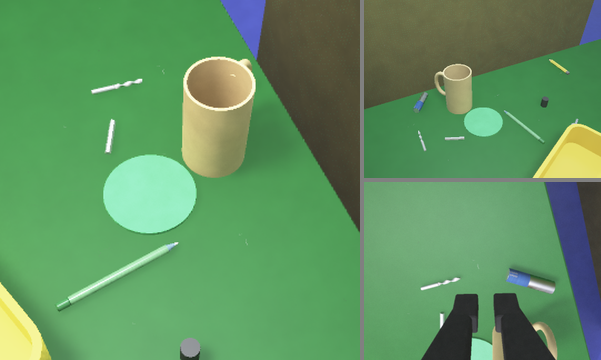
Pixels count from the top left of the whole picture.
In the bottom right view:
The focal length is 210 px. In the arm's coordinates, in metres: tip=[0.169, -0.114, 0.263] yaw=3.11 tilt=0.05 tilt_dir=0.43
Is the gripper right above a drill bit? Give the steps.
Drill bit: pixel (439, 283)
Where the gripper would land: (490, 214)
Offset right in the image: about -0.073 m
Offset up in the image: about -0.097 m
Image right, in the arm's axes = (cos(yaw), sin(yaw)) = (cos(3.11), sin(3.11)) = (-1.000, 0.032)
Image up, in the arm's axes = (-sin(yaw), cos(yaw)) = (-0.032, -1.000)
Move = offset right * image right + offset up * image up = -0.073 * (-1.000, 0.032) + (-0.097) * (-0.032, -1.000) = (0.076, 0.095) m
Target = tip + move = (0.169, -0.114) + (0.076, 0.095) = (0.245, -0.019) m
Length of the move = sqrt(0.076^2 + 0.095^2) = 0.122 m
Lined up (within 0.02 m)? 0.122 >= 0.02, so no
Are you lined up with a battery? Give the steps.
Battery: pixel (530, 281)
Where the gripper would land: (490, 214)
Offset right in the image: about 0.053 m
Offset up in the image: about -0.085 m
Image right, in the arm's axes = (cos(yaw), sin(yaw)) = (cos(3.11), sin(3.11)) = (-1.000, 0.032)
Image up, in the arm's axes = (-sin(yaw), cos(yaw)) = (-0.032, -1.000)
Move = offset right * image right + offset up * image up = 0.053 * (-1.000, 0.032) + (-0.085) * (-0.032, -1.000) = (-0.050, 0.087) m
Target = tip + move = (0.169, -0.114) + (-0.050, 0.087) = (0.119, -0.027) m
Length of the move = sqrt((-0.050)^2 + 0.087^2) = 0.100 m
Lined up (within 0.02 m)? 0.100 >= 0.02, so no
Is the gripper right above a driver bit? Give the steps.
Driver bit: pixel (442, 318)
Where the gripper would land: (490, 214)
Offset right in the image: about -0.075 m
Offset up in the image: about -0.159 m
Image right, in the arm's axes = (cos(yaw), sin(yaw)) = (cos(3.11), sin(3.11)) = (-1.000, 0.032)
Image up, in the arm's axes = (-sin(yaw), cos(yaw)) = (-0.032, -1.000)
Move = offset right * image right + offset up * image up = -0.075 * (-1.000, 0.032) + (-0.159) * (-0.032, -1.000) = (0.080, 0.157) m
Target = tip + move = (0.169, -0.114) + (0.080, 0.157) = (0.249, 0.043) m
Length of the move = sqrt(0.080^2 + 0.157^2) = 0.176 m
Lined up (within 0.02 m)? 0.176 >= 0.02, so no
